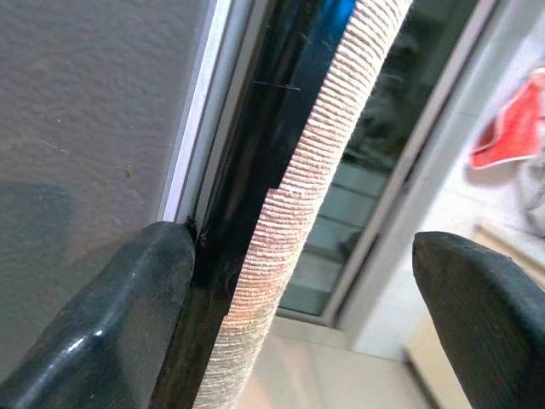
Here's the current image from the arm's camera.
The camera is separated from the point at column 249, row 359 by 116 mm.
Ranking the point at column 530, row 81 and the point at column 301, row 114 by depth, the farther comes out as the point at column 530, row 81.
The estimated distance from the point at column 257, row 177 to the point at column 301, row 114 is 18 mm.
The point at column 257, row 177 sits 85 mm from the camera.
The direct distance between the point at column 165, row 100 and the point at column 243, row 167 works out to 27 mm.
